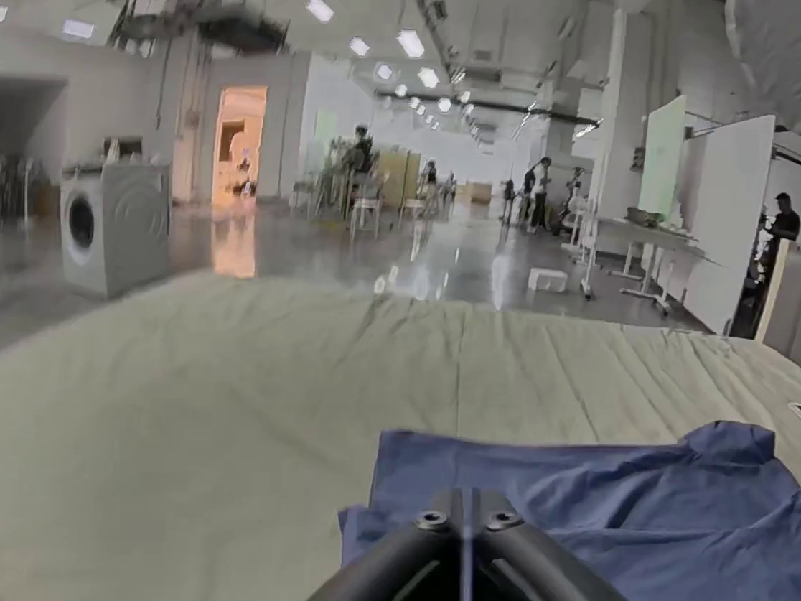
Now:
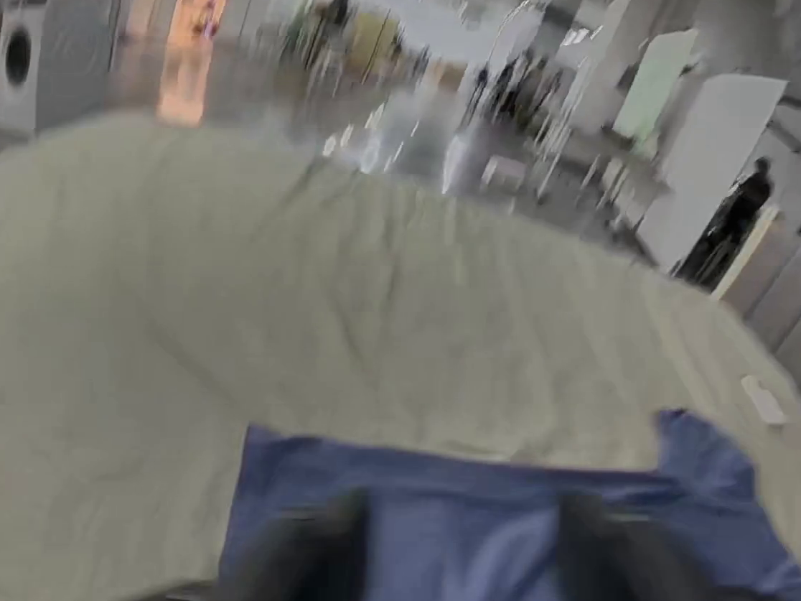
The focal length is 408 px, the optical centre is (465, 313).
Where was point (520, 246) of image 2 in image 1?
[562, 338]
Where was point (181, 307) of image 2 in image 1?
[297, 414]
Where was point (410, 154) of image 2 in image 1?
[458, 280]
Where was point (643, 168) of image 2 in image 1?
[674, 240]
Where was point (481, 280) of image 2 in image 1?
[530, 370]
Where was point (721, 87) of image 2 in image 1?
[722, 137]
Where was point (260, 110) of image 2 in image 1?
[309, 258]
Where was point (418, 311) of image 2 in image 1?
[480, 400]
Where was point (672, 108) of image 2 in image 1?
[685, 173]
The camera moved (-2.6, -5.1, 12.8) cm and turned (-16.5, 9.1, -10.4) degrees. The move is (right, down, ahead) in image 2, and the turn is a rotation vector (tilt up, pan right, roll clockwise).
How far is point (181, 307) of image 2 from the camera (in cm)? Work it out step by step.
In image 1: (297, 414)
Lens distortion: too large to triangulate
Depth by eye ~ 34.6 cm
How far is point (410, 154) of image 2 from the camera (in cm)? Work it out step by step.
In image 1: (458, 280)
Lens distortion: too large to triangulate
Depth by eye ~ 284.0 cm
